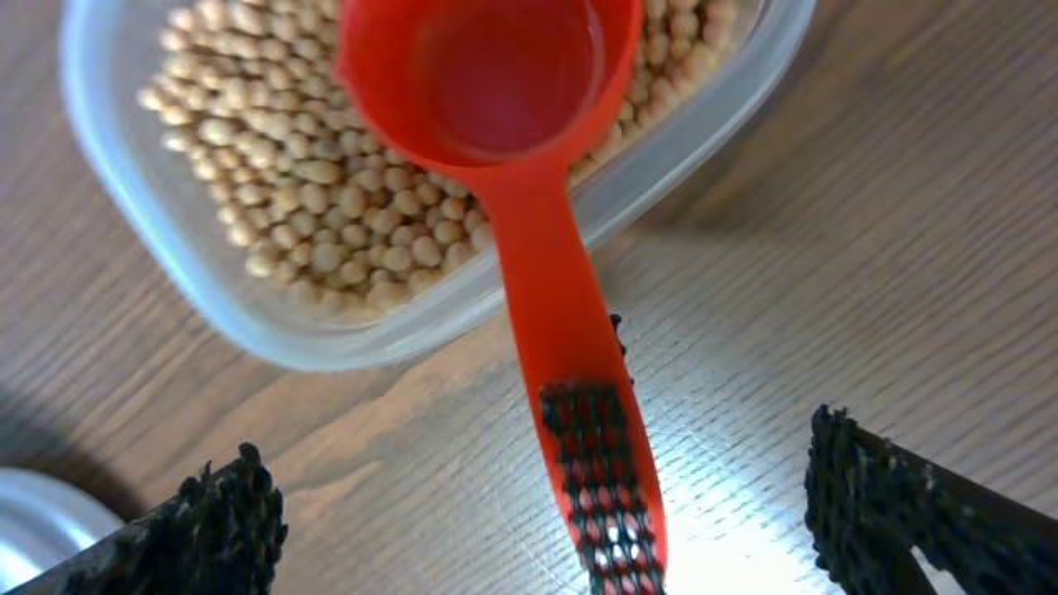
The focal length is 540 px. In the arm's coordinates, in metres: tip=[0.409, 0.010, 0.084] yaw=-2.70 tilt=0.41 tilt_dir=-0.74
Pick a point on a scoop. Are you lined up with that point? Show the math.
Scoop: at (486, 80)
Where the gripper would land: (532, 467)
Offset right in the image ~ -0.016 m
Offset up in the image ~ 0.086 m
Image right, in the arm's axes = (cos(yaw), sin(yaw)) = (cos(-2.70), sin(-2.70)) = (-0.904, -0.427)
Image up, in the arm's axes = (-sin(yaw), cos(yaw)) = (0.427, -0.904)
Move = offset right * image right + offset up * image up = -0.016 * (-0.904, -0.427) + 0.086 * (0.427, -0.904) = (0.051, -0.071) m
Goal = tip + move = (0.409, 0.010) + (0.051, -0.071) = (0.460, -0.061) m
Distance to move = sqrt(0.051**2 + (-0.071)**2) = 0.087 m
Lined up (within 0.02 m)? 0.087 >= 0.02, so no
